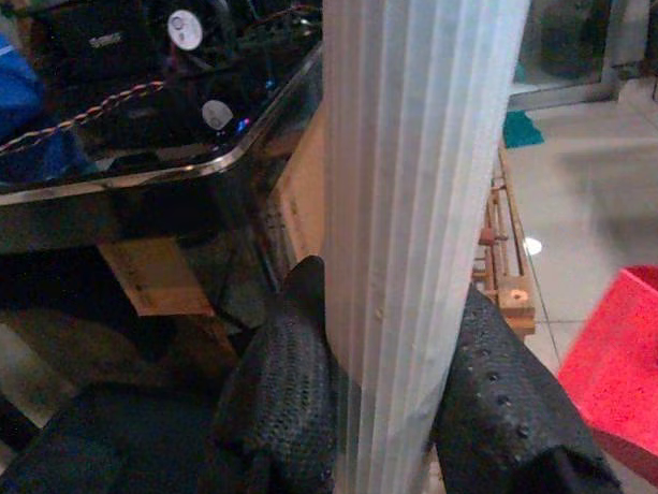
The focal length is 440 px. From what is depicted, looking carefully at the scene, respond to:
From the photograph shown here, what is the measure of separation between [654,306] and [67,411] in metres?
0.94

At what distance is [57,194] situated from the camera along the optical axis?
1.348 feet

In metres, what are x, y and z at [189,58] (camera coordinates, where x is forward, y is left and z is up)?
(0.642, 0.206, 0.278)

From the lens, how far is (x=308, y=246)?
57.9 centimetres

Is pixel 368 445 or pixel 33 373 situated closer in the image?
pixel 368 445

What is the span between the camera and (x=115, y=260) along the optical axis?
60.9cm

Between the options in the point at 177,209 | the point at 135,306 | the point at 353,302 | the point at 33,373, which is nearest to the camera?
the point at 353,302

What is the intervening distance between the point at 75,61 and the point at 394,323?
100.1cm

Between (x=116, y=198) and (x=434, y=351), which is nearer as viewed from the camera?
(x=434, y=351)

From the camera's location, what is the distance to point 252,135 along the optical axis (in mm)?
415

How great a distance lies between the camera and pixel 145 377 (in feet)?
2.90

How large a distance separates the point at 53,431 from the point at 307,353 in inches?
36.54

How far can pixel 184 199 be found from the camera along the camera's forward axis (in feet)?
1.27

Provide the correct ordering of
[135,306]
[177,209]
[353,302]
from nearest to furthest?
[353,302]
[177,209]
[135,306]

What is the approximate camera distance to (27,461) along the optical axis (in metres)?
0.75

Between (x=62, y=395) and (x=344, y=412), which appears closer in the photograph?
(x=344, y=412)

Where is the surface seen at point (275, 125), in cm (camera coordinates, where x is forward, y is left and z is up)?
(46.8, 5.8, 13.1)

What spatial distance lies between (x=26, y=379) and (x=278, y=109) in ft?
2.89

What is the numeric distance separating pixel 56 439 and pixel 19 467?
0.06m

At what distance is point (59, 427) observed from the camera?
79.0cm

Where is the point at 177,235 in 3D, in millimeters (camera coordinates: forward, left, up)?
(417, 145, 11)

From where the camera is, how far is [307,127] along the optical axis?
1.909ft

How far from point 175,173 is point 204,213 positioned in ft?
0.14
